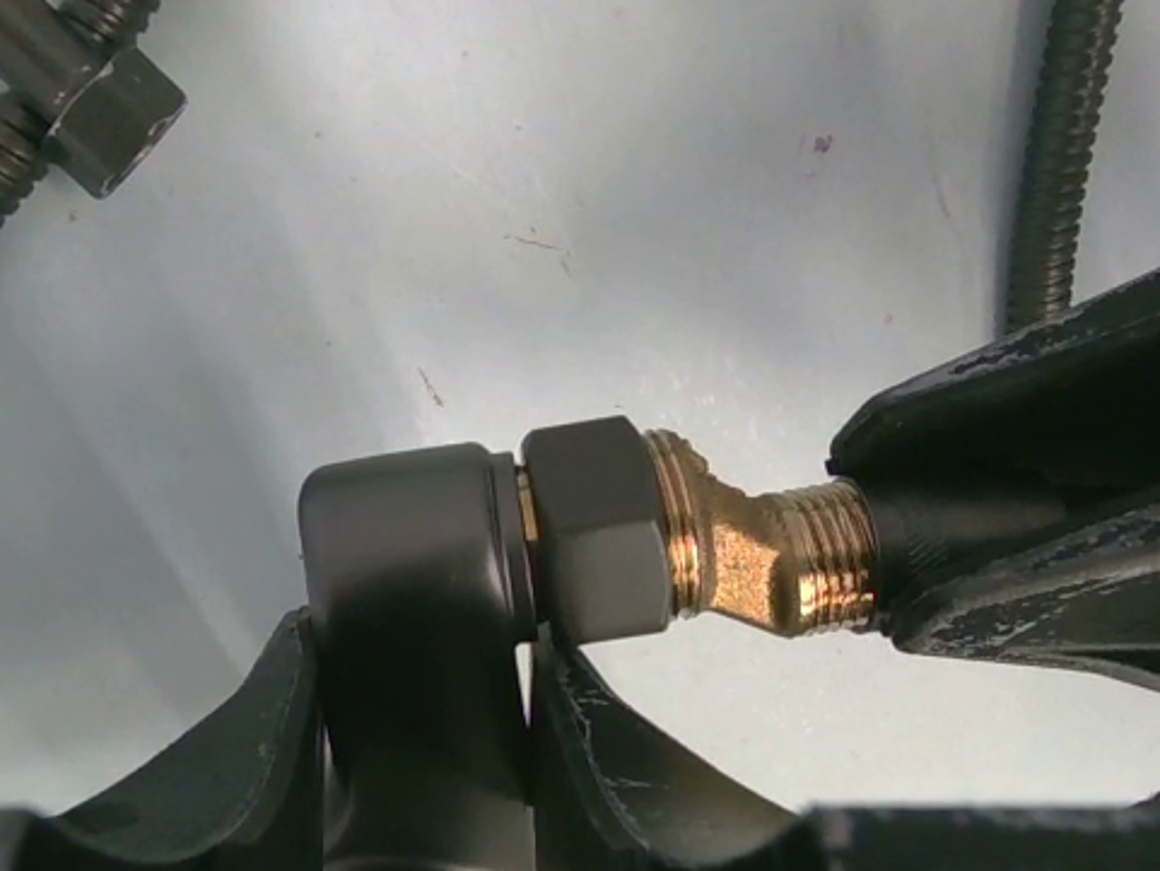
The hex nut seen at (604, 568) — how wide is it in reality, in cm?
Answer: 1.5 cm
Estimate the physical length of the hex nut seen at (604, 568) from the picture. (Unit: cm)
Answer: 2.7 cm
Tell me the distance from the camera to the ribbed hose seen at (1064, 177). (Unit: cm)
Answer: 21.8 cm
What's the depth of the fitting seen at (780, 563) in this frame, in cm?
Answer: 12.0 cm
